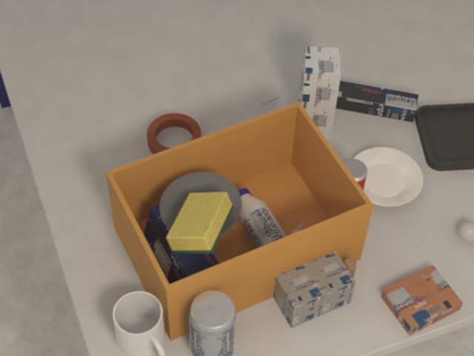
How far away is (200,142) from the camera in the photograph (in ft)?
5.194

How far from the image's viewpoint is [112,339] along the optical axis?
5.025 ft

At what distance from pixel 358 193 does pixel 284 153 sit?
9.91 inches

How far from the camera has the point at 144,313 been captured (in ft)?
5.072

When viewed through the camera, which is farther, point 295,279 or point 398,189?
point 398,189

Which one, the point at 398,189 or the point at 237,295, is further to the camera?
the point at 398,189

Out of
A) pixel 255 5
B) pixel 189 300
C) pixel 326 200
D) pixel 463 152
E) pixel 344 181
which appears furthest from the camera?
pixel 255 5

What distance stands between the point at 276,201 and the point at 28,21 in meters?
0.731

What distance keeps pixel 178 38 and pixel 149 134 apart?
0.998ft

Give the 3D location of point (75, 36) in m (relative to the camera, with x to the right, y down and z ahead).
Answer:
(-0.356, -0.312, 1.978)

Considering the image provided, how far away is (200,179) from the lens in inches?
62.41

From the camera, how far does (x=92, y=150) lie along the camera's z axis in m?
1.782

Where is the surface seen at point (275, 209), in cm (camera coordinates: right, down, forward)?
(7.4, 6.0, 170.1)

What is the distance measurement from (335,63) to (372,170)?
233mm

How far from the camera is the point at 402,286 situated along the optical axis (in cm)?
157.5

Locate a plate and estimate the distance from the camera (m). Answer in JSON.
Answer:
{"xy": [390, 176], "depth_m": 1.753}

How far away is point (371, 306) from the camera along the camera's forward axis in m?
1.581

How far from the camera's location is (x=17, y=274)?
7.970ft
